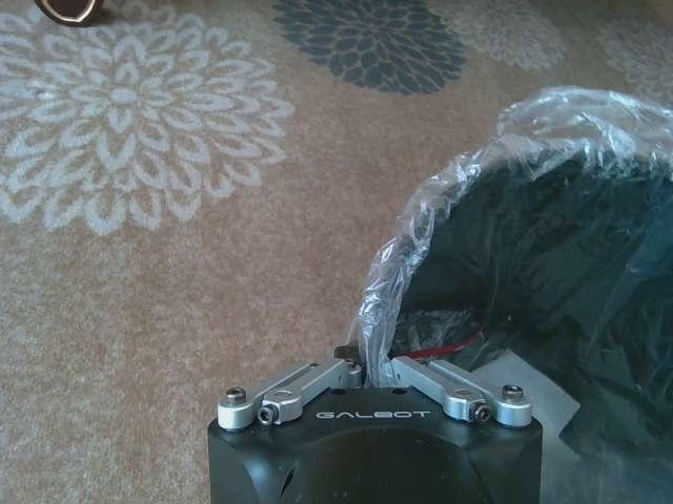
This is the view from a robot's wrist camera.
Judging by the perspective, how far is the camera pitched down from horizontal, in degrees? 56°
